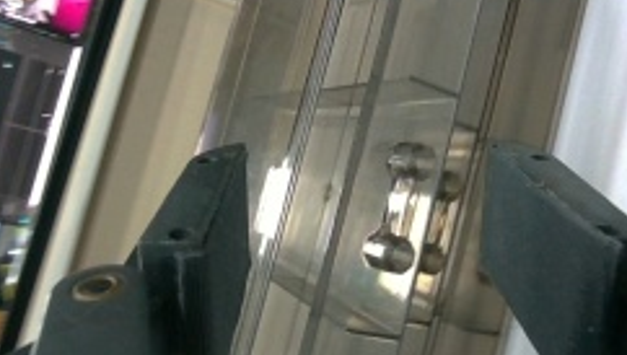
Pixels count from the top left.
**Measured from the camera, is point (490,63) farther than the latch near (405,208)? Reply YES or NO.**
YES

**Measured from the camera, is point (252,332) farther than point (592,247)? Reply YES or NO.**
YES

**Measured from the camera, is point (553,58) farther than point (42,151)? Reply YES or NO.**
NO

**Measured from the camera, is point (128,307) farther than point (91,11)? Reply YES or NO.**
NO

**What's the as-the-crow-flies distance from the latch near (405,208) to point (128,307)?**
0.106 m

